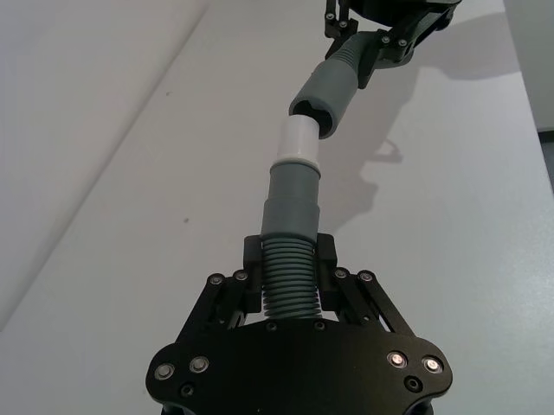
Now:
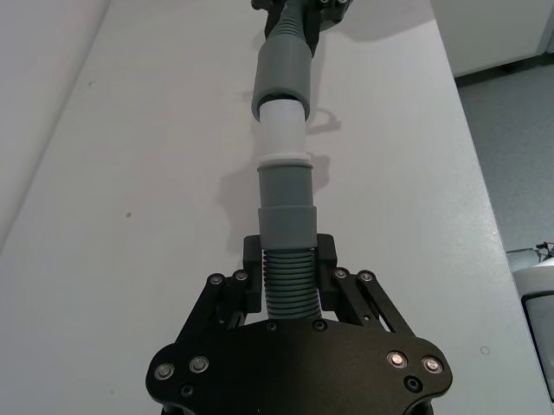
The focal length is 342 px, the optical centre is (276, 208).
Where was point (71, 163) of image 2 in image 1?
[141, 161]
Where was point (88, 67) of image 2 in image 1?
[168, 77]
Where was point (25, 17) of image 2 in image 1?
[125, 30]
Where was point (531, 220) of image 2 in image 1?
out of view
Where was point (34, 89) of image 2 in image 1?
[119, 91]
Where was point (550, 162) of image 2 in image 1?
out of view
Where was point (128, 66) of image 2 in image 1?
[204, 80]
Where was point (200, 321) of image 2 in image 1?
on the gripper
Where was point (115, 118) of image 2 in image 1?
[186, 125]
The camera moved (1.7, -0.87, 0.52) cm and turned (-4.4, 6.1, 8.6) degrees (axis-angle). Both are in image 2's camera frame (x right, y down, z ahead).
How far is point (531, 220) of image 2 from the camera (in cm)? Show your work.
Same point in image 1: out of view, so can't triangulate
Depth ≈ 92.0 cm
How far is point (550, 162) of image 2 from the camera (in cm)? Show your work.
Same point in image 1: out of view, so can't triangulate
Depth ≈ 100.3 cm
